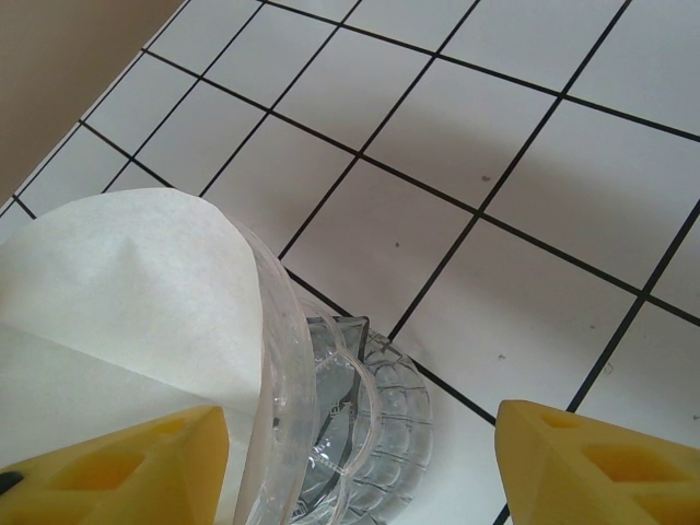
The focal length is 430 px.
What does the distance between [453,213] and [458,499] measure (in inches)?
6.46

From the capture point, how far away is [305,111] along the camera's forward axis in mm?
350

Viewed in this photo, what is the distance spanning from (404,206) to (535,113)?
0.349 ft

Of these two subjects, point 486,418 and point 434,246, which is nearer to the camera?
point 486,418

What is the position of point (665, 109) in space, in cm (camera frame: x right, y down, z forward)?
(19.1, -9.5, 25.9)

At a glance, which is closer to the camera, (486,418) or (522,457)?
(522,457)

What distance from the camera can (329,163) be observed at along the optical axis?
1.059 ft

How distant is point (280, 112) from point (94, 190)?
0.627 ft

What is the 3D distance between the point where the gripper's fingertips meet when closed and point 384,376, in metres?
0.151

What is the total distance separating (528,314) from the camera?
0.242m

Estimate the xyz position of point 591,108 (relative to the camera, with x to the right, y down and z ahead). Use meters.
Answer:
(0.155, -0.101, 0.274)

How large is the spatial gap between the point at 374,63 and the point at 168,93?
0.207 metres

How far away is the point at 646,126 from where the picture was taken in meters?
0.258

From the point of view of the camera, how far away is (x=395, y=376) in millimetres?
242

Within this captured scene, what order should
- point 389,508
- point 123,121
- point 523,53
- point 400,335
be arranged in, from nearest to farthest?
point 389,508, point 400,335, point 523,53, point 123,121

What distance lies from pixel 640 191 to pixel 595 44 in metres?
0.116

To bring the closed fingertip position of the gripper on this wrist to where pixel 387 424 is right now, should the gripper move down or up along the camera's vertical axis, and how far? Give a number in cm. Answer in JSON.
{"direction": "down", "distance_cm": 5.0}

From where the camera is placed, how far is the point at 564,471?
64 mm

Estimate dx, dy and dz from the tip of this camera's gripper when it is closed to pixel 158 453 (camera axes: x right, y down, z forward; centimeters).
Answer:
(-3.3, -0.4, -2.4)

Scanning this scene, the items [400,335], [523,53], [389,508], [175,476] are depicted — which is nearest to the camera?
[175,476]

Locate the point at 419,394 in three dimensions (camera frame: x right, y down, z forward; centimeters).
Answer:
(3.9, 7.1, 24.2)

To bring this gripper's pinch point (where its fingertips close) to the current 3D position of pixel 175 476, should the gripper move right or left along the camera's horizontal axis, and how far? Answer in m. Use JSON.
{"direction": "left", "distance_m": 0.030}

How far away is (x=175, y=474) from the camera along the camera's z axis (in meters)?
0.069

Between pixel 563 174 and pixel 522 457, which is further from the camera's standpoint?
pixel 563 174

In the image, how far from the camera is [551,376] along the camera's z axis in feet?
0.744

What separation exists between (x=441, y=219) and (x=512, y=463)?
0.209m

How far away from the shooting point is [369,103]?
332 mm
